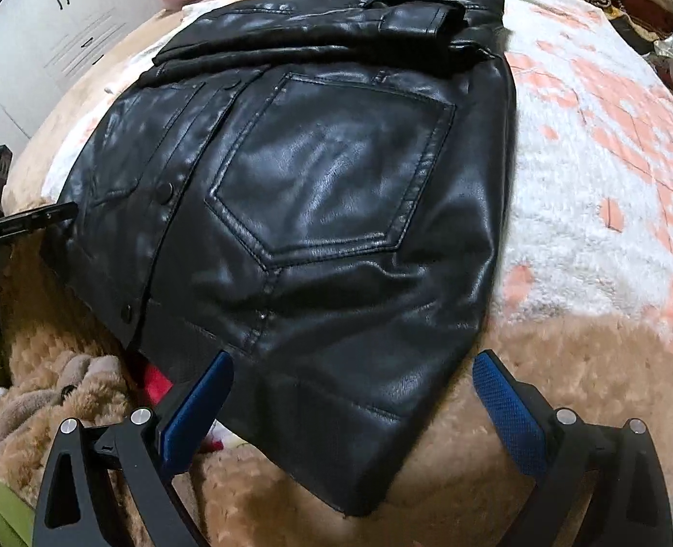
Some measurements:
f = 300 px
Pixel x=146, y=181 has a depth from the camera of 7.8 inches.
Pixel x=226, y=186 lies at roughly 6.9 inches from the camera.
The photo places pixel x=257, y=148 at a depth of 7.1 inches.
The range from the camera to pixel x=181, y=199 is 7.3 inches.
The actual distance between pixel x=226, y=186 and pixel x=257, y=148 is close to 1.3 inches.
